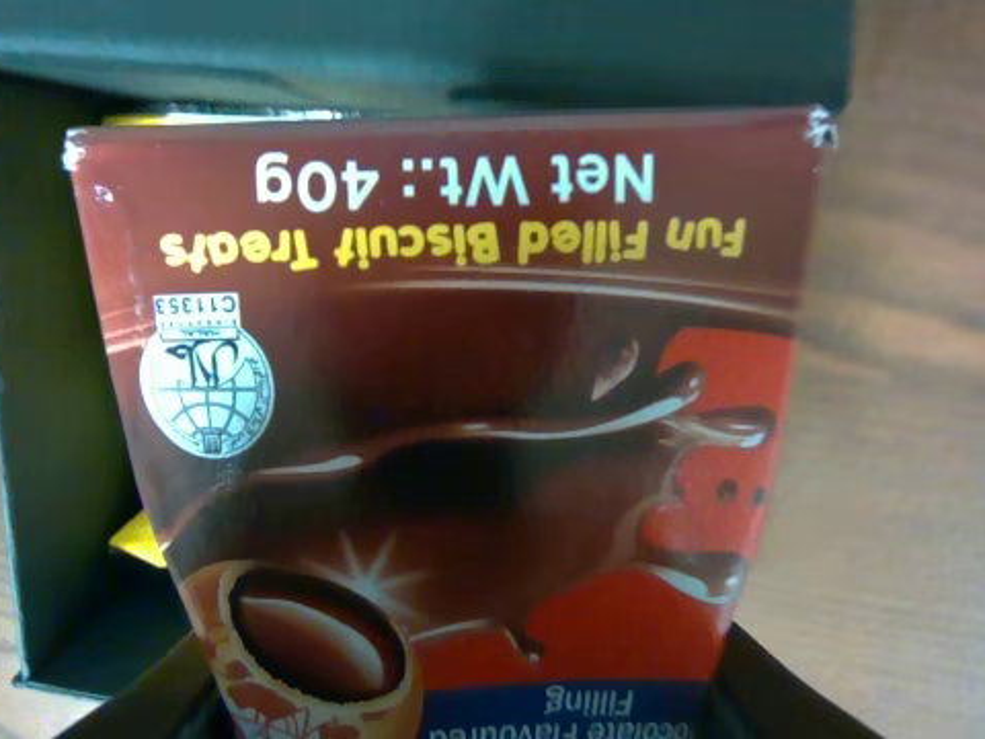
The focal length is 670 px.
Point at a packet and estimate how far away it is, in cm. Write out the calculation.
Pixel: (450, 315)
Edges: (128, 437), (780, 422)
Size in the image = sqrt((780 - 128)^2 + (437 - 422)^2) = 652 px
True size: about 5.5 cm
Depth = focal length * true size / size in the image = 670 * 5.5 / 652 = 5.7 cm
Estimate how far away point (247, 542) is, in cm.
5.7
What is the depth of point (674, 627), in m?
0.06
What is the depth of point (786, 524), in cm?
23.2
